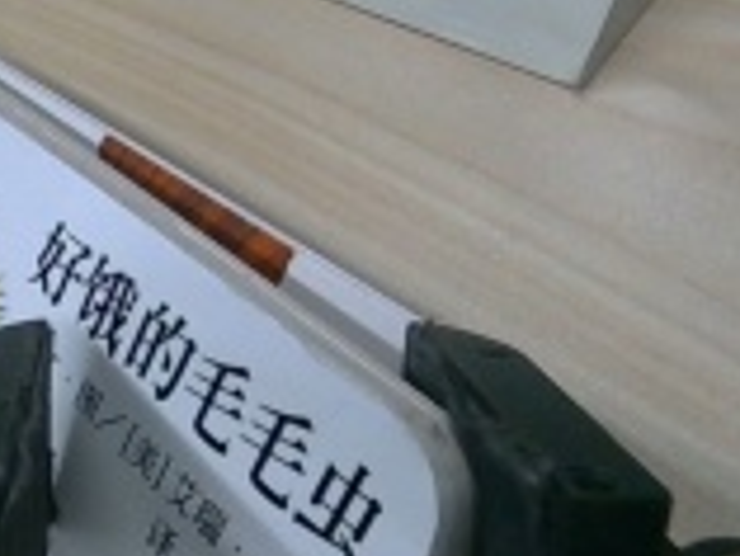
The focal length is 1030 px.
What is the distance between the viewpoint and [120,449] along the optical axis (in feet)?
0.323

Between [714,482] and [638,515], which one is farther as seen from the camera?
[714,482]

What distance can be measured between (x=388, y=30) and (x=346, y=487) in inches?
5.43

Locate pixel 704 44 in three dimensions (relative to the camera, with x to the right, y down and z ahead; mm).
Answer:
(53, -38, 186)

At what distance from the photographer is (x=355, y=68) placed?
0.205m

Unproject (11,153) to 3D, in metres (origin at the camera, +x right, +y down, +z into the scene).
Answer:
(-0.045, -0.016, 0.124)

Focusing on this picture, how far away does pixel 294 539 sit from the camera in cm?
8.6

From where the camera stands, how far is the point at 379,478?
0.275ft

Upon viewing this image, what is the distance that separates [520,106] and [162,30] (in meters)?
0.083

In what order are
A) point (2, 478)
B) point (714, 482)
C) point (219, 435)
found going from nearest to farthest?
point (2, 478), point (219, 435), point (714, 482)

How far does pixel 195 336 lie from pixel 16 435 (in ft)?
0.072

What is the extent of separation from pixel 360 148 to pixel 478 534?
0.398ft

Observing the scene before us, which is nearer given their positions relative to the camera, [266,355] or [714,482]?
[266,355]

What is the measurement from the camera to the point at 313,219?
0.628 ft

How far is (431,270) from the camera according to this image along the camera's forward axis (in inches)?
7.11

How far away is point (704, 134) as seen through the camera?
0.179m

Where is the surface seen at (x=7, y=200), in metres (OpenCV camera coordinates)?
(-0.045, -0.010, 0.122)

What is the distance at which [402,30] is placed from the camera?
0.206 m

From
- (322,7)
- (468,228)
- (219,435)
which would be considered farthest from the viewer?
(322,7)

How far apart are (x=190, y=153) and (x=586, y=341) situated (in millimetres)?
86

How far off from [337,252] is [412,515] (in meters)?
0.108

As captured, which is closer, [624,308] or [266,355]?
[266,355]

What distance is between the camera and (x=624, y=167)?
18.0 cm
